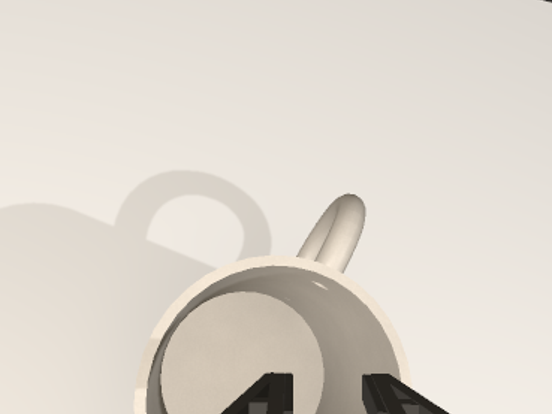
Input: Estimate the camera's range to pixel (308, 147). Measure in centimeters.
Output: The depth is 29.0 cm.
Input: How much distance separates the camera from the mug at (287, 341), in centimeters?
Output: The mug at (287, 341) sits about 26.5 cm away.
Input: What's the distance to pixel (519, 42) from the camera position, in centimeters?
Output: Around 32.1 cm.
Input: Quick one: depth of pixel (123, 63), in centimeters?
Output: Its depth is about 28.6 cm.
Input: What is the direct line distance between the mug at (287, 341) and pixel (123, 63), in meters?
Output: Around 0.152 m.
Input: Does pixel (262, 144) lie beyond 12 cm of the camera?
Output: Yes.
